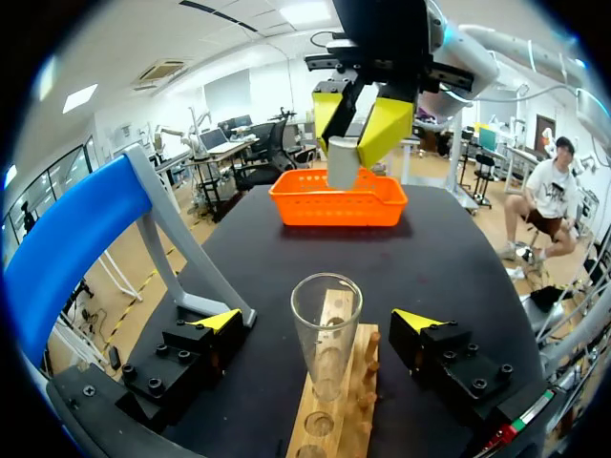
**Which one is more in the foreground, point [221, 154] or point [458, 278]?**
Point [458, 278]

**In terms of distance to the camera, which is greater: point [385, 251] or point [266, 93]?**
Point [266, 93]

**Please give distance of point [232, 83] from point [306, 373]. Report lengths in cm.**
About 630.5 cm

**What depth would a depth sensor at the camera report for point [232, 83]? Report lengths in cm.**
About 402.8 cm

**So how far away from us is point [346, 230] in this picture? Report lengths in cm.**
About 43.5 cm

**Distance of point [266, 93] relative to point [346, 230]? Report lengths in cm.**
About 545.3 cm

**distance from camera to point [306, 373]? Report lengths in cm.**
About 20.8 cm

